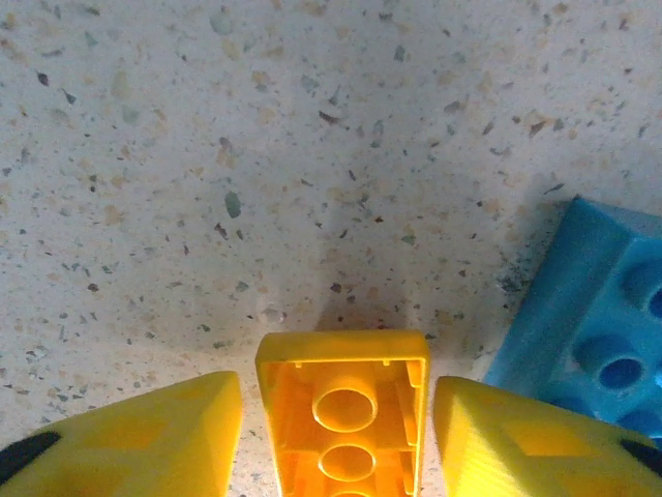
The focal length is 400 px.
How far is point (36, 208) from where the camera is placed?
0.086 meters

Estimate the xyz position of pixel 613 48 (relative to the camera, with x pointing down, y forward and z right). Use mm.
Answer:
(-35, 70, 49)

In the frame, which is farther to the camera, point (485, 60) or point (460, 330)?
point (460, 330)

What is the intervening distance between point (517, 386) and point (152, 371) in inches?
3.51

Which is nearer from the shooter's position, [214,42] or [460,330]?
[214,42]

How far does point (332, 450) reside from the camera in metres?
0.088

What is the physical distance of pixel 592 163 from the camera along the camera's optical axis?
0.257ft

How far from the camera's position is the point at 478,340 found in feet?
0.320

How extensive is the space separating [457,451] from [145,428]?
0.190 feet

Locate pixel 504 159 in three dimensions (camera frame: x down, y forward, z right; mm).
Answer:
(-17, 79, 34)

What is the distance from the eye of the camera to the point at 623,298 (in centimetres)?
6.9

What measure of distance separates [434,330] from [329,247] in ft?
0.109

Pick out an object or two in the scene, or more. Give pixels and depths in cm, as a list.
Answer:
- upturned yellow brick (343, 424): 8.1 cm
- blue brick (589, 342): 7.3 cm

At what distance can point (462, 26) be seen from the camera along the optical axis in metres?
0.069

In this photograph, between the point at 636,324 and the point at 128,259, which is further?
the point at 128,259

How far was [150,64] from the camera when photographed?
0.073m

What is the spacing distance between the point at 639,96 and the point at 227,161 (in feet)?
0.257

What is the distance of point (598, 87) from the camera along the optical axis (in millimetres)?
72
